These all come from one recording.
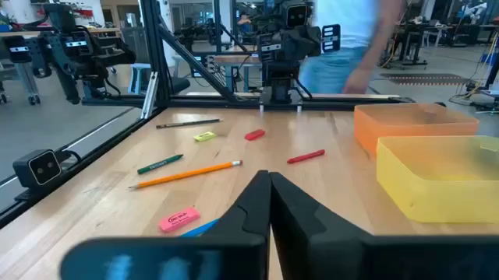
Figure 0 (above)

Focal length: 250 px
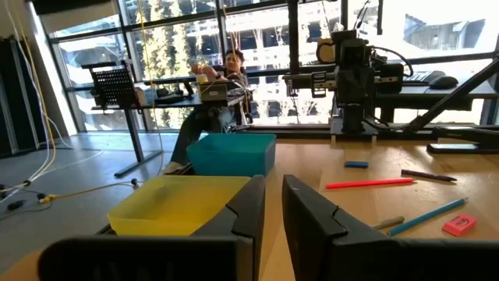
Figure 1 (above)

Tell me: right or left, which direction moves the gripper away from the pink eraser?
left
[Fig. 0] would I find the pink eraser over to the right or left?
left
